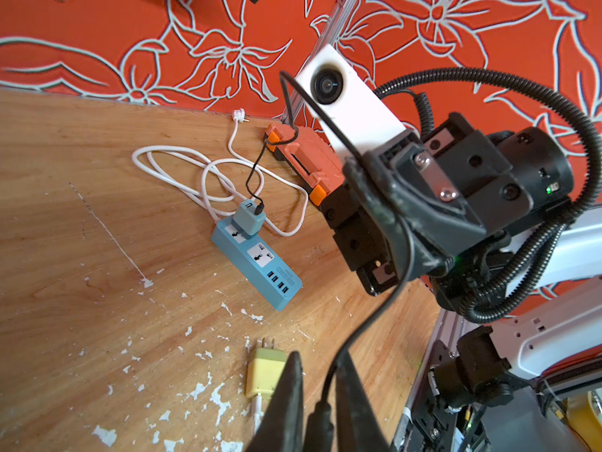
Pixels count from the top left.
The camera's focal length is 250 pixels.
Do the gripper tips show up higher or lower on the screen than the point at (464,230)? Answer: Lower.
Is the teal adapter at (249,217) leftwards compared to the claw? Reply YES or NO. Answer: YES.
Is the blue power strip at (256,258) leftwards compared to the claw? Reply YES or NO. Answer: YES.
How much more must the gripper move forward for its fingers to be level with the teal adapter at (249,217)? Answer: 27.5 centimetres forward.
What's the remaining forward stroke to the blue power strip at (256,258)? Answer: About 25.8 centimetres.
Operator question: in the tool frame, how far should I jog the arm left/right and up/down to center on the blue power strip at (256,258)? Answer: 9.2 centimetres left; 13.8 centimetres down.
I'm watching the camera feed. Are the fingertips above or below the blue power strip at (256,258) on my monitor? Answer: Below.
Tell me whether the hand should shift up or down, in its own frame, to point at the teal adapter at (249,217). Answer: Down.
